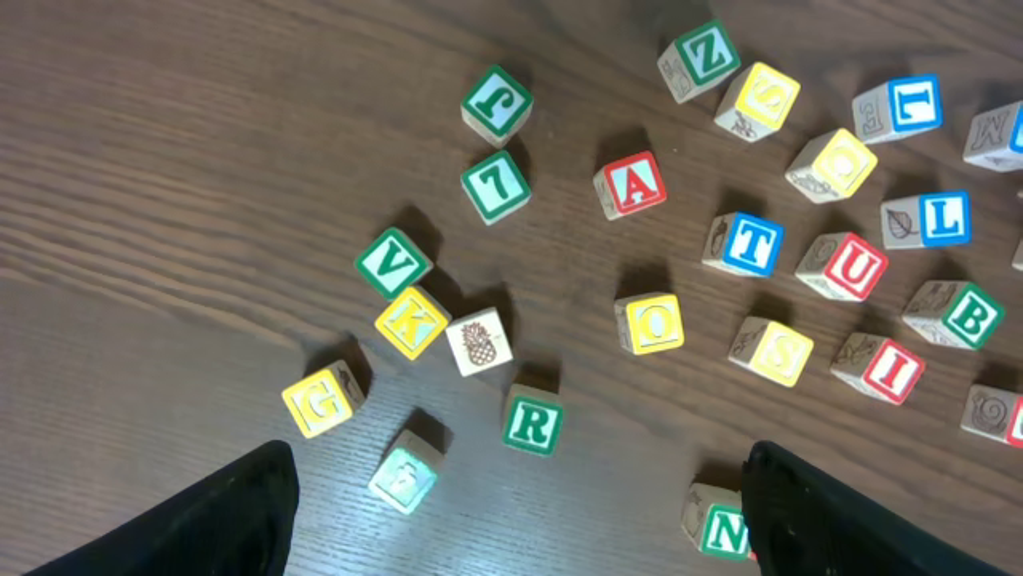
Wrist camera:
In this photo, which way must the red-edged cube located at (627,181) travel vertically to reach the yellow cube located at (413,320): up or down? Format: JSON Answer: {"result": "down"}
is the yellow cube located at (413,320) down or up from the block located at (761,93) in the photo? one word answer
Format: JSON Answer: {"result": "down"}
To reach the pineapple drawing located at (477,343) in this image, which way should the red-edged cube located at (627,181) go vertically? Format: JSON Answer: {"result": "down"}
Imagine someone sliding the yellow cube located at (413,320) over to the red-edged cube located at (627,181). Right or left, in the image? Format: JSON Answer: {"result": "right"}
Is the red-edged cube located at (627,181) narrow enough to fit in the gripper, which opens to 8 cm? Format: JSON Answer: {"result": true}
